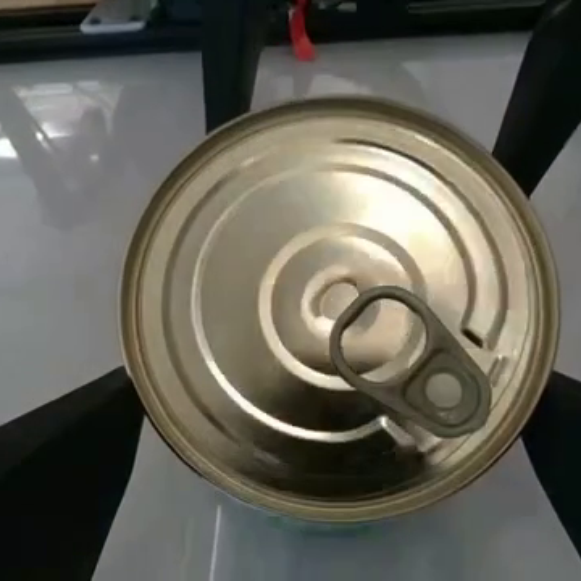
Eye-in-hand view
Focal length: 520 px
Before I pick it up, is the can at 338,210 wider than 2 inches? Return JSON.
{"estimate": true}

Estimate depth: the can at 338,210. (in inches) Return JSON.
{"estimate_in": 3.9}

